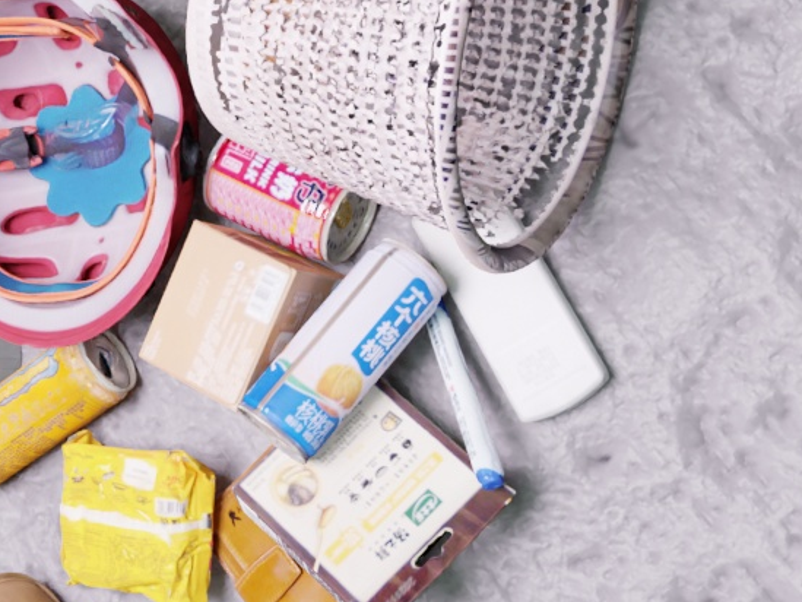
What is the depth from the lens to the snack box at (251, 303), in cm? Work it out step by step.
Opposite edges: (274, 244), (205, 396)
True span across the line of sight ~ 10.4 cm
Apparent span = sqrt((274 - 205)**2 + (396 - 244)**2) = 167 px
Focal length ~ 1340 px
Distance = focal length * true span / apparent span = 1340 * 10.4 / 167 = 83.4 cm
